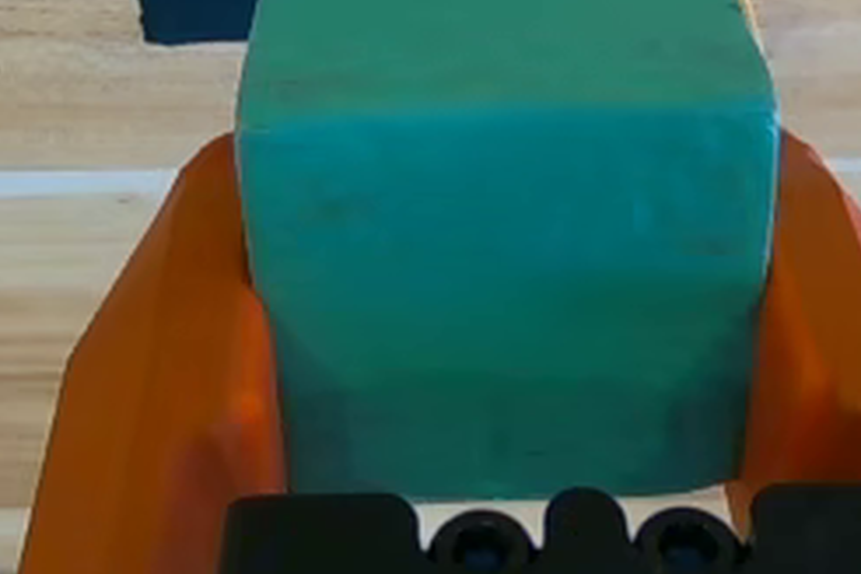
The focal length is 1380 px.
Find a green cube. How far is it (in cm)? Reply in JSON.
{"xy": [505, 103], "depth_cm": 10.2}
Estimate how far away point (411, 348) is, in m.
0.112
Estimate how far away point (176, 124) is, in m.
0.245
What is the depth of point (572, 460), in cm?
11.8
